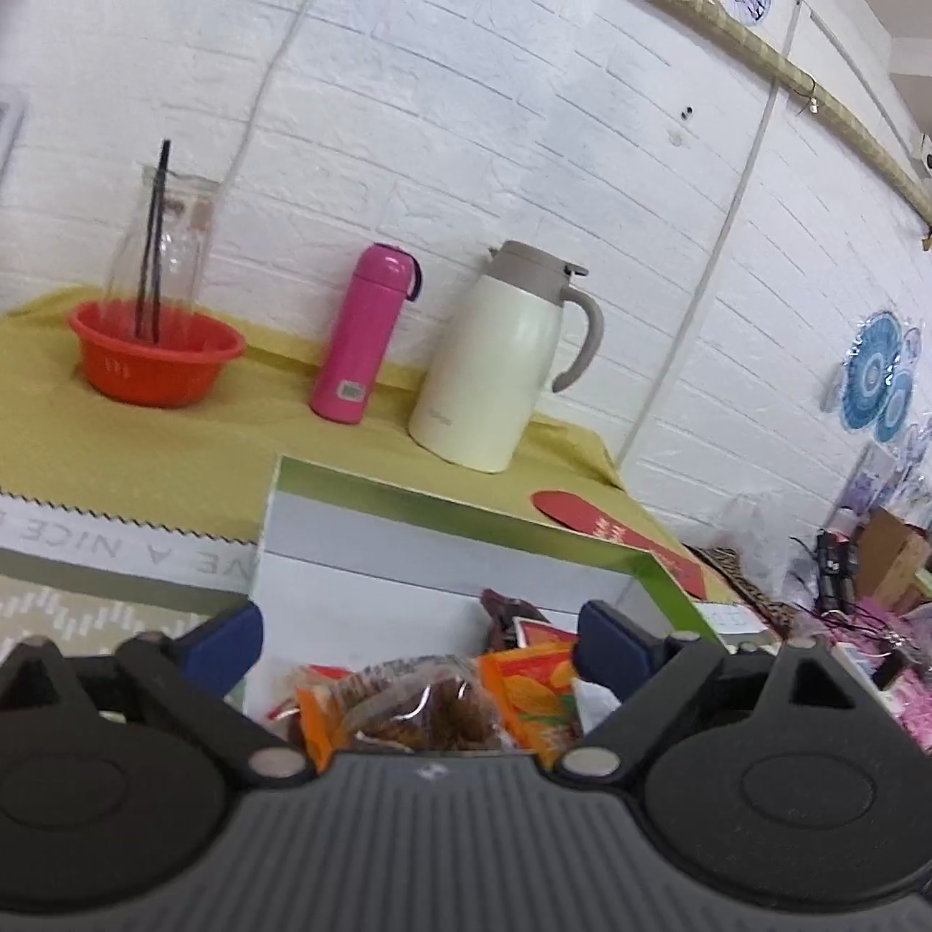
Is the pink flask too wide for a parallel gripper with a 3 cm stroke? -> Yes
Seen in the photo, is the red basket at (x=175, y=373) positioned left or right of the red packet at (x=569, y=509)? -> Left
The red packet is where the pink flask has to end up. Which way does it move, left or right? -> Right
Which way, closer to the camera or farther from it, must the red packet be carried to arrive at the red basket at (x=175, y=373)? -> Closer
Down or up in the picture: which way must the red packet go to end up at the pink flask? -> Up
